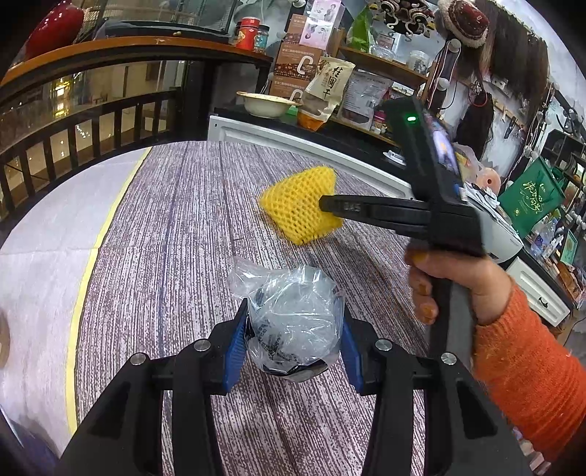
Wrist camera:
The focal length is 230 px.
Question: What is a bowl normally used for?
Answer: Holding food

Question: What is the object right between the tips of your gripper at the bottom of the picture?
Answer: A crumpled clear plastic bag

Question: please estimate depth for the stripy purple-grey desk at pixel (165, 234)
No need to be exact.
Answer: ~23 centimetres

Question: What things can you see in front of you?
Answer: A striped grey tabletop with a crumpled clear plastic bag and a yellow cloth, a person's hand holding a black gripper device, and a cluttered counter with bags, jars and a bowl behind.

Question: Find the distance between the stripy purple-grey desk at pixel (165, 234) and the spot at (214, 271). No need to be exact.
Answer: ~8 centimetres

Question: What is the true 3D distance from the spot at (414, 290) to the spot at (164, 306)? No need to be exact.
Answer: ~21 centimetres

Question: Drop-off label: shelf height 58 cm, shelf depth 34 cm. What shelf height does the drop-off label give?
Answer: 58 cm

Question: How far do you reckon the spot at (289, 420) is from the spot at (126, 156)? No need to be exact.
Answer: ~52 centimetres

